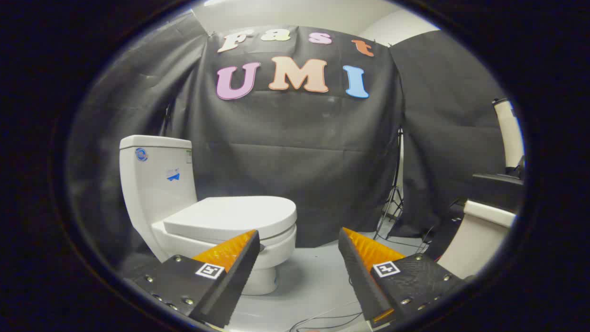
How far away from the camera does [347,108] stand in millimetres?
846

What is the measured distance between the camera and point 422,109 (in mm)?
725

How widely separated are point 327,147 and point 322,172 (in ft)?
0.544

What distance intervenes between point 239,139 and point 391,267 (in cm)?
91.1

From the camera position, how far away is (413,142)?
0.821 m

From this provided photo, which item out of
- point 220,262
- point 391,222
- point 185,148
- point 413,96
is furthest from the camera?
point 391,222

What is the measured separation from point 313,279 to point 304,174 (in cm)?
65.3

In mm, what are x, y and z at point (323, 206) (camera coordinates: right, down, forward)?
(164, 267, 868)

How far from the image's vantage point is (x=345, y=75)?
32.38 inches

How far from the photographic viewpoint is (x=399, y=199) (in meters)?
1.000

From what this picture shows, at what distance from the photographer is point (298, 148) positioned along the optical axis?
85.0cm

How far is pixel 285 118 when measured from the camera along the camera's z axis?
851mm

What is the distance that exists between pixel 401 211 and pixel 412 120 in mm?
763

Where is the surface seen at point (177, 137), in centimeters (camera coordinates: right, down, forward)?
(-72.3, -21.3, 74.3)

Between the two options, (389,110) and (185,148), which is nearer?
(185,148)

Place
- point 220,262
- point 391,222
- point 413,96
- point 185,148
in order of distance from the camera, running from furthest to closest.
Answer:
1. point 391,222
2. point 413,96
3. point 185,148
4. point 220,262

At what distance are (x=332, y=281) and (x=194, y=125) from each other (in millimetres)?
1302

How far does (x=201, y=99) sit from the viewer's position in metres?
0.837

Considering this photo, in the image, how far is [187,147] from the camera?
574 millimetres

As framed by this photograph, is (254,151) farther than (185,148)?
Yes

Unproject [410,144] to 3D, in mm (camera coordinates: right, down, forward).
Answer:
(782, -182, 840)

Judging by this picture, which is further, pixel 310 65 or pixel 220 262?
pixel 310 65

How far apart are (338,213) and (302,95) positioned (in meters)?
0.841
